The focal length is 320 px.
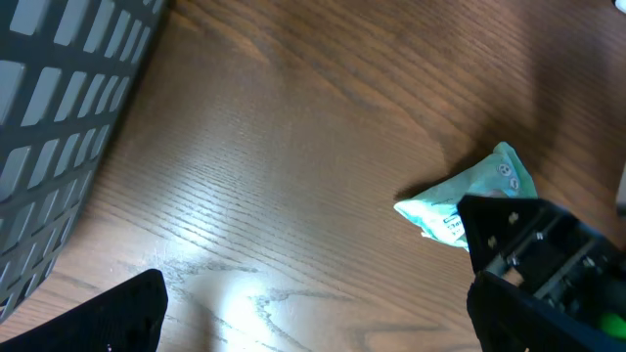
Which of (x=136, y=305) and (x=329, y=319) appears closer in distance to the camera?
(x=136, y=305)

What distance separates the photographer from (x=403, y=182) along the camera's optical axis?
31.1 centimetres

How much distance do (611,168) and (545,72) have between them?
0.448 feet

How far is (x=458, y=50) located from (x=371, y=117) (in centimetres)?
10.2

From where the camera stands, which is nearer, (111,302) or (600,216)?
(111,302)

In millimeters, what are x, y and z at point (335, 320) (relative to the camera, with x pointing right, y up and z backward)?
(20, -151, -333)

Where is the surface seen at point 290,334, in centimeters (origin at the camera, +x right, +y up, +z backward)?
(-2.6, -16.5, -33.0)

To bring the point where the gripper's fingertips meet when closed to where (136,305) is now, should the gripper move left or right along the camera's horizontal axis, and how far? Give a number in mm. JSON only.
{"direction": "left", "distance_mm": 48}

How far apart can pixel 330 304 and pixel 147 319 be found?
0.263 meters

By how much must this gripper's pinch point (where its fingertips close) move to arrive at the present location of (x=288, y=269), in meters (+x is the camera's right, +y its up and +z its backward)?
(-0.026, -0.058, -0.219)

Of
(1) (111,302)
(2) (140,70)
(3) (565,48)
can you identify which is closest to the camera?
(1) (111,302)

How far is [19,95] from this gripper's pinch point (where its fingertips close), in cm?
15.2

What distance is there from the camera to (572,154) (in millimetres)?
329

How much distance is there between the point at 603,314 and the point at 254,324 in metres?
0.276

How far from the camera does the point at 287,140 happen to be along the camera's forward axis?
0.289 meters

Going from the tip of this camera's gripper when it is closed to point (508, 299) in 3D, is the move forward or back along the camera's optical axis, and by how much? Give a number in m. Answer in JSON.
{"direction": "back", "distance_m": 0.019}

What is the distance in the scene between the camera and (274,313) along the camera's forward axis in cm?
32.2

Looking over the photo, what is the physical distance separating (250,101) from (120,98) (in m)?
0.103

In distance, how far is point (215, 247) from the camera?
301 millimetres

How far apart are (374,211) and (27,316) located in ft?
1.107

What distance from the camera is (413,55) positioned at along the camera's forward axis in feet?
0.944

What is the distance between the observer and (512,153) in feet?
0.976

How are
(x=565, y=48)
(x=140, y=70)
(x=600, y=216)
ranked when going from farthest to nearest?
(x=600, y=216) > (x=565, y=48) > (x=140, y=70)

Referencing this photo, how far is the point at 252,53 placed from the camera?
0.886 feet

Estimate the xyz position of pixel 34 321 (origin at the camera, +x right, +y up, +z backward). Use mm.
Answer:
(-261, -134, -292)

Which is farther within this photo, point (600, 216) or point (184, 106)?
point (600, 216)

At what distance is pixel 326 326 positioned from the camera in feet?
1.094
